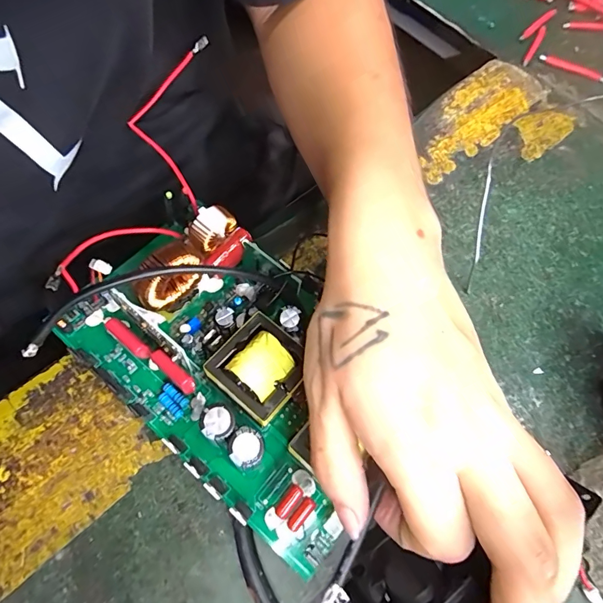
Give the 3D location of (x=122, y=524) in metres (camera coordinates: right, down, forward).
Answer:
(-0.096, 0.119, 0.222)

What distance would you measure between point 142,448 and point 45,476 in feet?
0.172

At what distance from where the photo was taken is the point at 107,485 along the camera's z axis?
22.9 cm

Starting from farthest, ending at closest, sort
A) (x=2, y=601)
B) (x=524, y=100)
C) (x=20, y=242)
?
(x=524, y=100)
(x=20, y=242)
(x=2, y=601)

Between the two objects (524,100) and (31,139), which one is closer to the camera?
(31,139)

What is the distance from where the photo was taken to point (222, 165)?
0.391m

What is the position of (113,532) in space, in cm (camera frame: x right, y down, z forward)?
(-9.9, 12.2, 22.0)

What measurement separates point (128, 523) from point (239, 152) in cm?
32.6

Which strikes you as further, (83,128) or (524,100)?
(524,100)

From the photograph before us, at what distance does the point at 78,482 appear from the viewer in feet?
0.753

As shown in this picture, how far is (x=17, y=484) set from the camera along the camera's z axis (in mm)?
227

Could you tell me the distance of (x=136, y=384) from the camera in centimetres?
24.1

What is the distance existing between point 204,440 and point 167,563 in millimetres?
63

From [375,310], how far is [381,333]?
0.010 metres

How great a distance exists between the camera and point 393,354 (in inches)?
6.29

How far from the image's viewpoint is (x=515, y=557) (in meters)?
0.140

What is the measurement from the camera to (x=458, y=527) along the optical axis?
0.153 m

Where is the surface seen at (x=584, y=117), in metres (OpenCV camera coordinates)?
(0.237, -0.154, 0.349)

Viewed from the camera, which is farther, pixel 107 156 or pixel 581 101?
pixel 581 101

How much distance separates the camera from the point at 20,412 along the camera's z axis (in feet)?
0.791

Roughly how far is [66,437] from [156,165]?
7.87 inches

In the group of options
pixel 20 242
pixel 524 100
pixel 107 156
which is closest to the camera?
pixel 20 242

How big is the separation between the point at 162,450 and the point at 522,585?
18.3 centimetres
